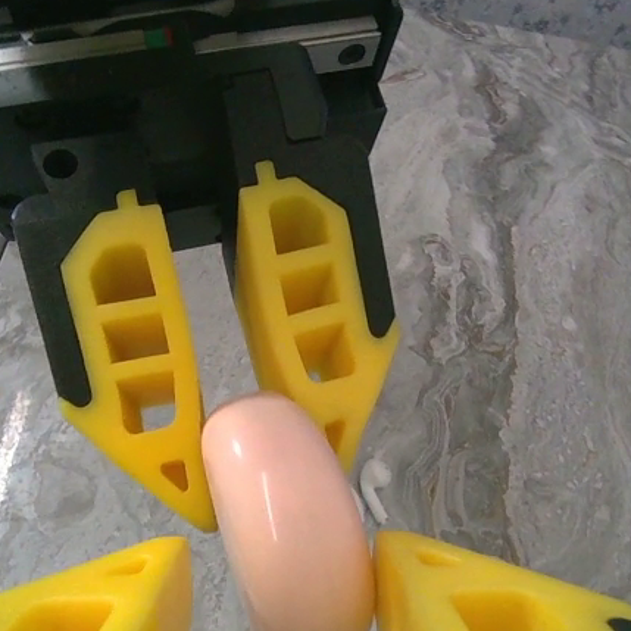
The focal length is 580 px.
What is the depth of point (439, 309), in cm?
36.9
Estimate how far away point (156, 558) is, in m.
0.081
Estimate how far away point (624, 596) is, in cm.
28.9
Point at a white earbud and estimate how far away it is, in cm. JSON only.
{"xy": [377, 474], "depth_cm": 29.4}
